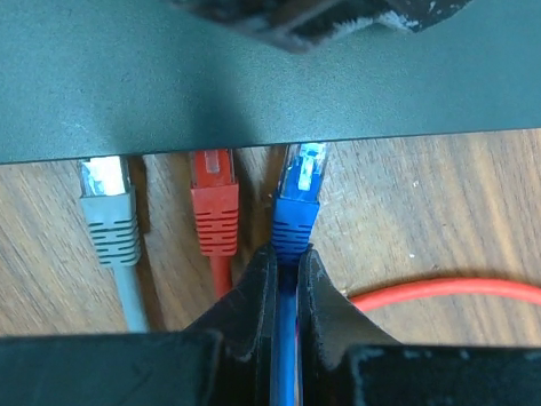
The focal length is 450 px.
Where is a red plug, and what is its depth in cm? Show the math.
Pixel: (215, 189)
Edge pixels: (197, 223), (237, 223)
Size in pixels = 237 - 197 = 40 px
Physical size: about 1.2 cm
Distance from the camera = focal length * physical size / size in pixels = 450 * 1.2 / 40 = 13.5 cm
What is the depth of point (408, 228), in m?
0.16
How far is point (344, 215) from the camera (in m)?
0.15
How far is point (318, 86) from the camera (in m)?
0.11
